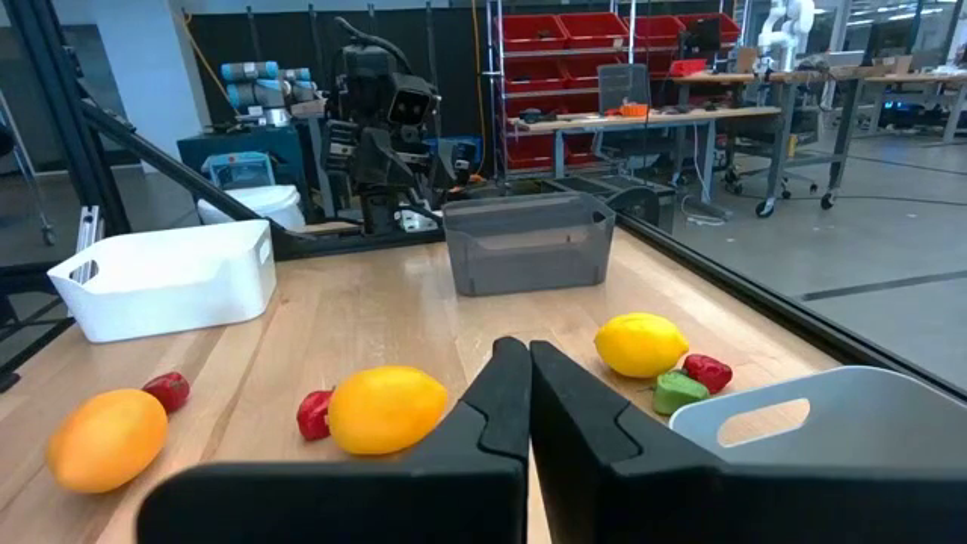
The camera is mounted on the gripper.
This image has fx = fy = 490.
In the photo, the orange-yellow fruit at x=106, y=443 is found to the left of the gripper.
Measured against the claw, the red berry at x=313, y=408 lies left.
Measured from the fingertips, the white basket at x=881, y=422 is 0.250 m away.
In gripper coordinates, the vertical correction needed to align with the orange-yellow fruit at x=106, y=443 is 0.147 m down.
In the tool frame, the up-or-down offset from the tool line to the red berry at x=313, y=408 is 0.158 m down.
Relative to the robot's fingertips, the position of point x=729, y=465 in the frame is lower.
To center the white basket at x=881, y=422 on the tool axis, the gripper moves 0.195 m right and 0.105 m down.
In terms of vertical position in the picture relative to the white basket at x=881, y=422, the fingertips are further up.
